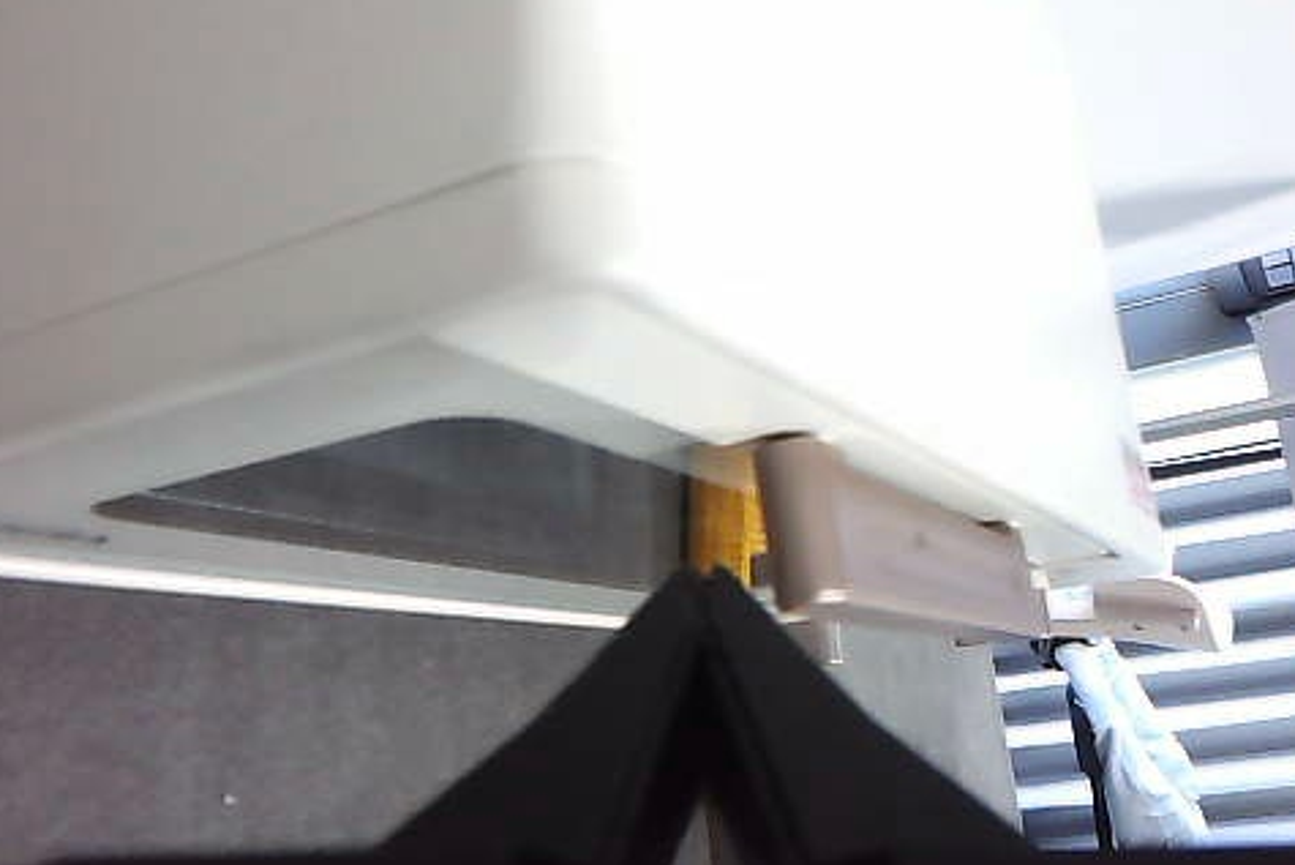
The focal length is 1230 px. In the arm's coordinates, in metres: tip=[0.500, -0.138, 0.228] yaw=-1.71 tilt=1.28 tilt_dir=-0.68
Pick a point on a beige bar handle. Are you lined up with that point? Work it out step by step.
Beige bar handle: pixel (901, 560)
Where the gripper would land, going straight down: (674, 664)
Offset right in the picture: about 0.087 m
Offset up in the picture: about 0.049 m
Picture right, in the arm's axes = (cos(yaw), sin(yaw)) = (cos(-1.71), sin(-1.71)) = (-0.139, -0.990)
Picture up, in the arm's axes = (-sin(yaw), cos(yaw)) = (0.990, -0.139)
Move = offset right * picture right + offset up * picture up = 0.087 * (-0.139, -0.990) + 0.049 * (0.990, -0.139) = (0.036, -0.093) m
Target = tip + move = (0.500, -0.138) + (0.036, -0.093) = (0.536, -0.231) m
Length of the move = sqrt(0.036^2 + (-0.093)^2) = 0.100 m
Lined up (within 0.02 m)? 0.100 >= 0.02, so no
